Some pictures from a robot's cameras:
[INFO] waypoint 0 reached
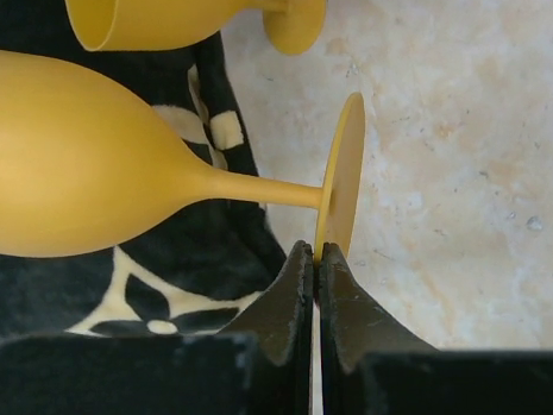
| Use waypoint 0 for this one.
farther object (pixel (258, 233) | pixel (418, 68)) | pixel (258, 233) |
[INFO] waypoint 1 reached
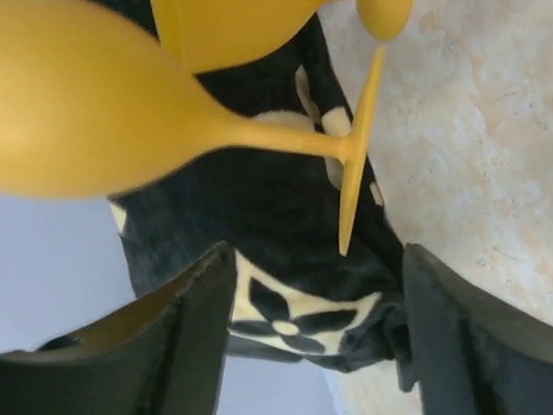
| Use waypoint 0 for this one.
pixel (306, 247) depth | 14.2 cm |
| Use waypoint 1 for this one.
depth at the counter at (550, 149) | 24.9 cm |
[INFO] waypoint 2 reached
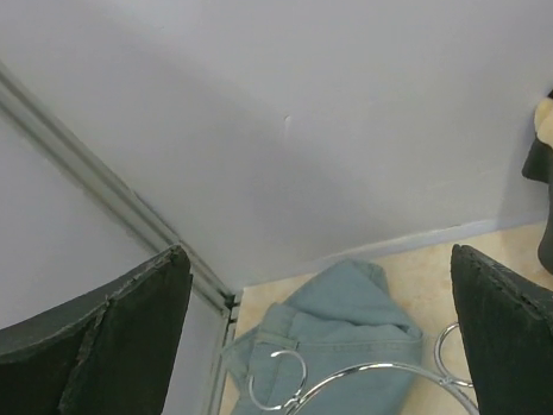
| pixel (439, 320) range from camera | 55.4 cm |
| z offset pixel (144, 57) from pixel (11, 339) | 42.0 cm |
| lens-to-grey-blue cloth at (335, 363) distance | 54.3 cm |
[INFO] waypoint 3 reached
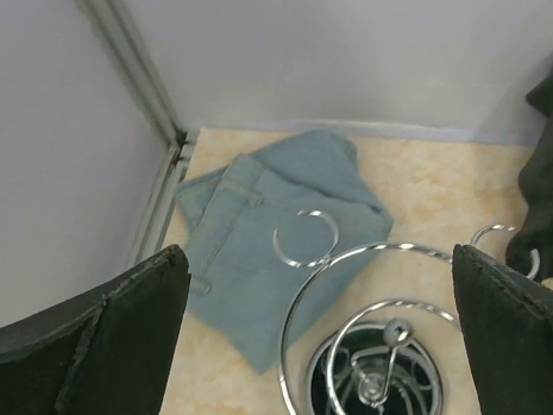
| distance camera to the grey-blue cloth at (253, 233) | 56.7 cm |
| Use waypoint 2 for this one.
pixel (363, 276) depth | 60.4 cm |
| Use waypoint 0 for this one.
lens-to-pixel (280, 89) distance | 41.5 cm |
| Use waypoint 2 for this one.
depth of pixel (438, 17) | 42.9 cm |
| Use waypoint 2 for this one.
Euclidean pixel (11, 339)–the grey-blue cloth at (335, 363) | 50.1 cm |
